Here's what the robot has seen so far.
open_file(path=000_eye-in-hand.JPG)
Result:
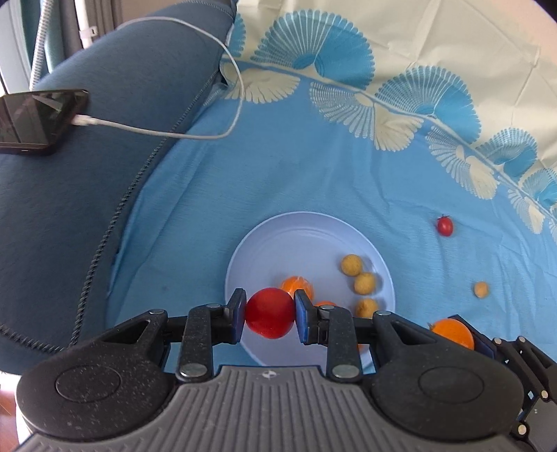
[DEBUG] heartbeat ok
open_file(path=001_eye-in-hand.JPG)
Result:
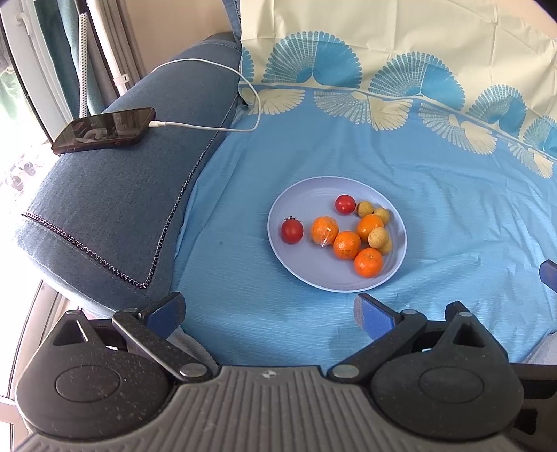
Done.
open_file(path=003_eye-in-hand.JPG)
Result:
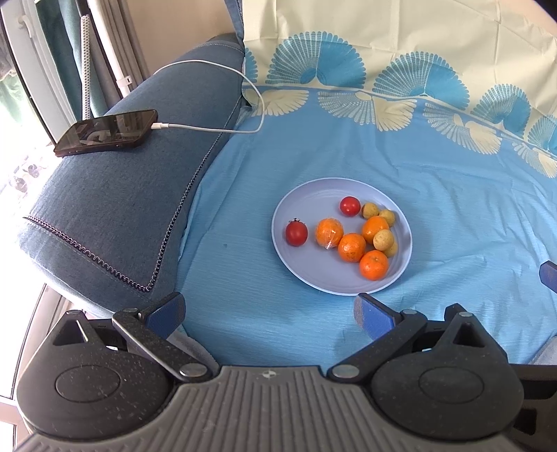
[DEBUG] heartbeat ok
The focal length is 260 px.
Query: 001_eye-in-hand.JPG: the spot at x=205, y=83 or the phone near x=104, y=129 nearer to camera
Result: The phone near x=104, y=129.
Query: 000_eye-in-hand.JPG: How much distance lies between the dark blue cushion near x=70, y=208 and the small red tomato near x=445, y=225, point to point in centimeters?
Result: 49.6 cm.
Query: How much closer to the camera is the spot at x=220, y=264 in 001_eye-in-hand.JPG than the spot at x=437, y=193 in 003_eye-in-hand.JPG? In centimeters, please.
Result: 5.3 cm.
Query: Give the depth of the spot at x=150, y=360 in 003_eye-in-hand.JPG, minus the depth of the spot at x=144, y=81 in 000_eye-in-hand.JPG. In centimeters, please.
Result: -17.8 cm.
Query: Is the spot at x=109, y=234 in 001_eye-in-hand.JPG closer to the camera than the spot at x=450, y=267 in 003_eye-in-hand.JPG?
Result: Yes.
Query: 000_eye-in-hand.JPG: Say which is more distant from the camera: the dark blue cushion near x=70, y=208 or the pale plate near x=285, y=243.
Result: The pale plate.
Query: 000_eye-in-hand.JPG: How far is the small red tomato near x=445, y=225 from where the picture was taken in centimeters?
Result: 35.9 cm.
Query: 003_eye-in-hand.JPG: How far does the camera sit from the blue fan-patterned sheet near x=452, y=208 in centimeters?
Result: 37.0 cm.
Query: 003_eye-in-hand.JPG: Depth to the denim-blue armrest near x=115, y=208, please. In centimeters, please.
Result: 24.7 cm.
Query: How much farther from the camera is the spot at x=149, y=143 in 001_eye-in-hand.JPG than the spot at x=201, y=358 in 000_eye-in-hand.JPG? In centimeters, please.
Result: 23.6 cm.
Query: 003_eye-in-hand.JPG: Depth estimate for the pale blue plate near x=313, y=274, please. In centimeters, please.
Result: 31.7 cm.
